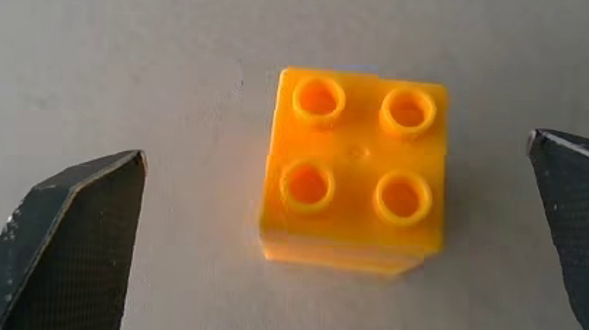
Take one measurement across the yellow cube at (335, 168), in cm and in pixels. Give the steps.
Real span ≈ 3.2 cm
Endpoints: (267, 160), (445, 182)
Span in the image = √((445 − 267)² + (182 − 160)²) = 179 px
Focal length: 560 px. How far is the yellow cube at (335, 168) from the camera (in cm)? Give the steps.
Distance = focal length × real span / span in the image = 560 × 3.2 / 179 = 10.0 cm
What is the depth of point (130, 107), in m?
0.143
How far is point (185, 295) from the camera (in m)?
0.125
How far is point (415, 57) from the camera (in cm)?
14.6
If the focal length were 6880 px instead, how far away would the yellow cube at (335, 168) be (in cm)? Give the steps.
Distance = focal length × real span / span in the image = 6880 × 3.2 / 179 = 123.0 cm
